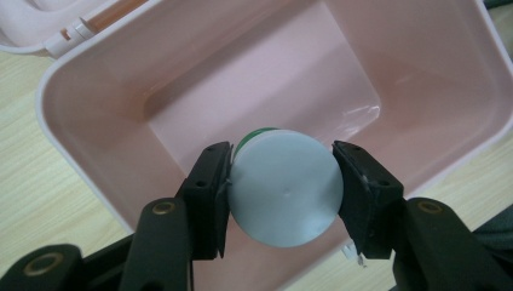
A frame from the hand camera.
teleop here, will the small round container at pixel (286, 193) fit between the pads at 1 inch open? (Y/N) N
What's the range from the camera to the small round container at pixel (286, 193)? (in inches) 3.5 inches
